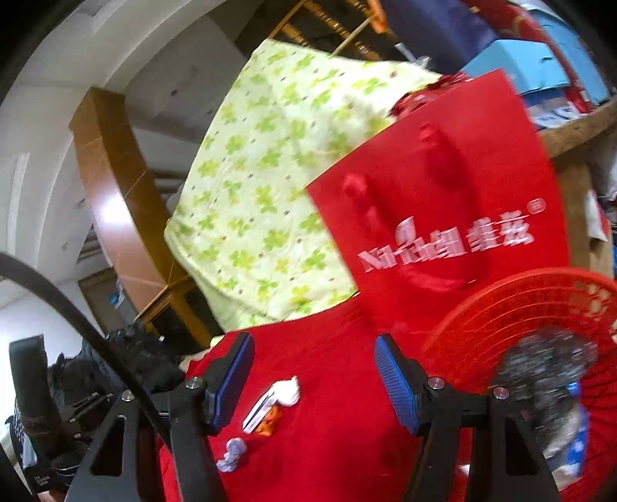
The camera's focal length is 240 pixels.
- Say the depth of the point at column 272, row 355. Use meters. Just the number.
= 0.718
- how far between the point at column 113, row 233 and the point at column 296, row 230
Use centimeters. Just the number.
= 112.3
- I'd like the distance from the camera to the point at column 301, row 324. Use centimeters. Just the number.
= 81.2
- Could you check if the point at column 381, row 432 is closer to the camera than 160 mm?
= No.
